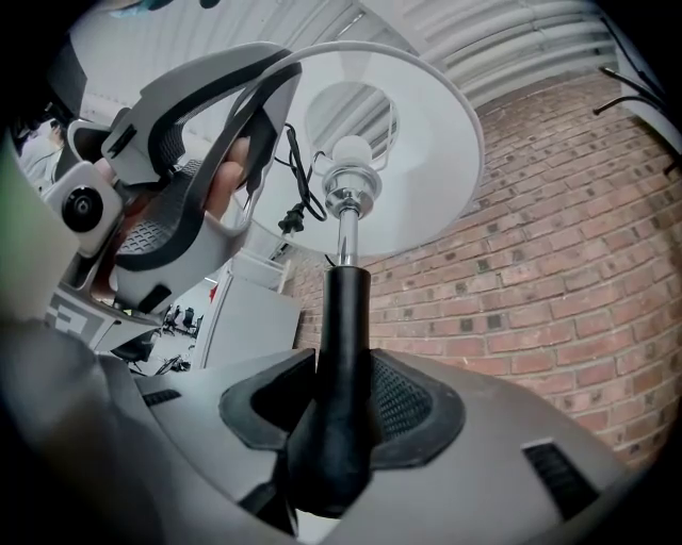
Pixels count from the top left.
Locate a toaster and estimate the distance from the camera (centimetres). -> There isn't a toaster in this view.
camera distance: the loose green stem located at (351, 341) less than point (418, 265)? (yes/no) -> I'd need a view that shows the loose green stem, and this one doesn't.
Find the black stem and give the pixel. -> (343, 320)
